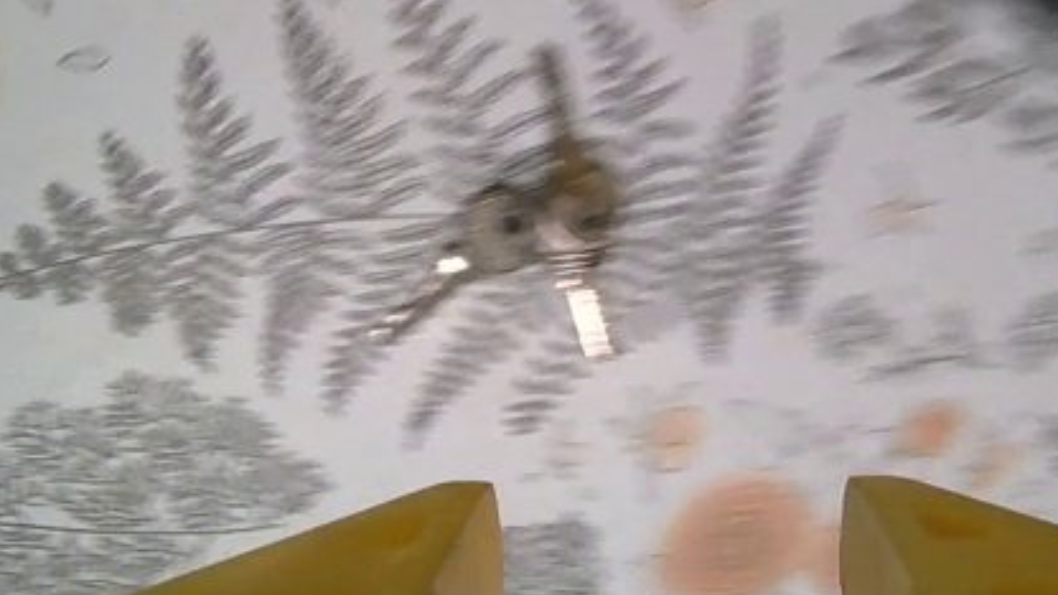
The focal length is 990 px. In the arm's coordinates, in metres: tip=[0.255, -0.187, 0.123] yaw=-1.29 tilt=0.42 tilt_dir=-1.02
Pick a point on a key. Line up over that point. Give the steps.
Key: pixel (581, 189)
Where the gripper would land: (443, 174)
Offset right in the picture ≈ 0.027 m
Offset up in the picture ≈ -0.007 m
Picture right, in the arm's axes = (cos(yaw), sin(yaw)) = (cos(-1.29), sin(-1.29)) = (0.277, -0.961)
Picture up, in the arm's axes = (-sin(yaw), cos(yaw)) = (0.961, 0.277)
Move = offset right × picture right + offset up × picture up = 0.027 × (0.277, -0.961) + (-0.007) × (0.961, 0.277) = (0.001, -0.028) m
New position = tip + move = (0.255, -0.187) + (0.001, -0.028) = (0.256, -0.215) m
Distance to move = √(0.001² + (-0.028)²) = 0.028 m
Lined up already (within 0.02 m)? 0.028 ≥ 0.02, so no
